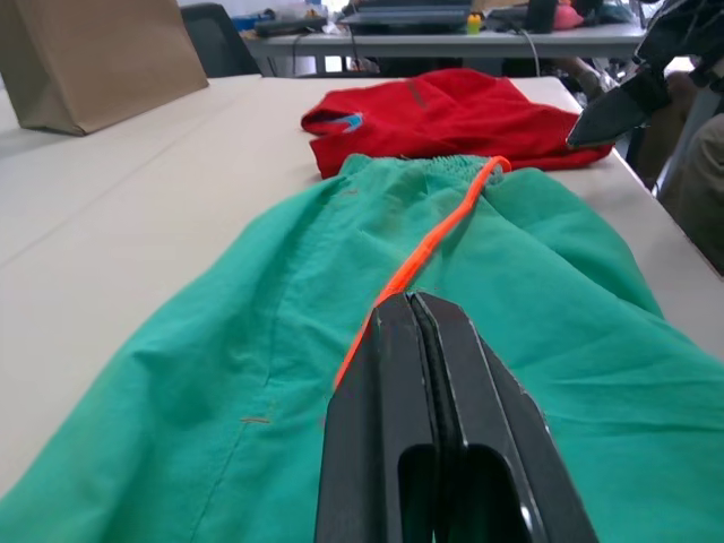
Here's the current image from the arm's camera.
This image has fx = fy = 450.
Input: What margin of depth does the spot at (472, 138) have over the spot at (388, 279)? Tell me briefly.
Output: Depth difference is 0.168 m.
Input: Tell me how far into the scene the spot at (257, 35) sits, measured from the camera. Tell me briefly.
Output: About 1.042 m from the camera.
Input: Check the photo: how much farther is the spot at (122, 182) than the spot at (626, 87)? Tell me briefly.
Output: Close to 0.119 m.
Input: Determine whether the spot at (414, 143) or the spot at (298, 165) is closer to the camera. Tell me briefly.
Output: It looks like the spot at (414, 143) is nearer.
